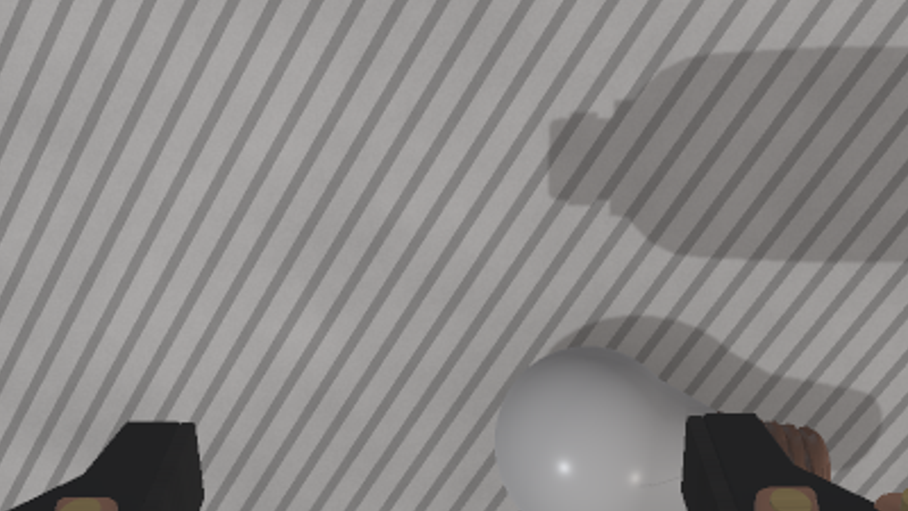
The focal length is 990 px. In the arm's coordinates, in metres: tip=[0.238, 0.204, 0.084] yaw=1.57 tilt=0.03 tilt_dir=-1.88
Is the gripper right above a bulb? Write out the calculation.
Bulb: at (607, 446)
Going straight down, the gripper lands at: (467, 166)
Offset right in the picture ≈ 0.031 m
Offset up in the picture ≈ -0.050 m
Picture right, in the arm's axes = (cos(yaw), sin(yaw)) = (cos(1.57), sin(1.57)) = (0.001, 1.000)
Picture up, in the arm's axes = (-sin(yaw), cos(yaw)) = (-1.000, 0.001)
Move = offset right * picture right + offset up * picture up = 0.031 * (0.001, 1.000) + (-0.050) * (-1.000, 0.001) = (0.050, 0.031) m
Goal = tip + move = (0.238, 0.204) + (0.050, 0.031) = (0.288, 0.235) m
Length of the move = sqrt(0.050^2 + 0.031^2) = 0.059 m
Lined up (within 0.02 m)? 0.059 >= 0.02, so no
